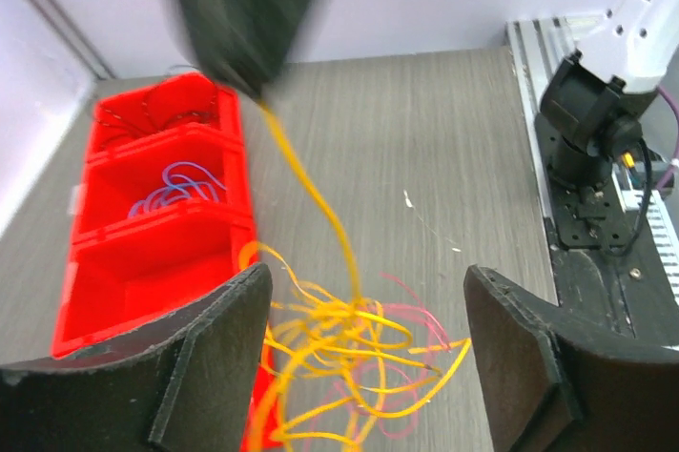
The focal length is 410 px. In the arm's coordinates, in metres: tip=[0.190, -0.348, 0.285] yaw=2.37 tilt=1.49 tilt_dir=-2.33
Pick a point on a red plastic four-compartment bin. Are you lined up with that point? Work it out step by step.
Red plastic four-compartment bin: at (164, 227)
Spot straight below the gripper: (373, 275)
Gap right in the picture ≈ -0.259 m
Gap up in the picture ≈ 0.176 m
Picture right, in the arm's axes = (cos(yaw), sin(yaw)) = (cos(2.37), sin(2.37)) = (-0.717, 0.697)
Picture up, in the arm's axes = (-sin(yaw), cos(yaw)) = (-0.697, -0.717)
Move = gap right × picture right + gap up × picture up = -0.259 × (-0.717, 0.697) + 0.176 × (-0.697, -0.717) = (0.063, -0.307) m
Target = tip + move = (0.190, -0.348) + (0.063, -0.307) = (0.253, -0.655) m
Length of the move = √(0.063² + (-0.307)²) = 0.313 m
Lined up (within 0.02 m)? 0.313 ≥ 0.02, so no
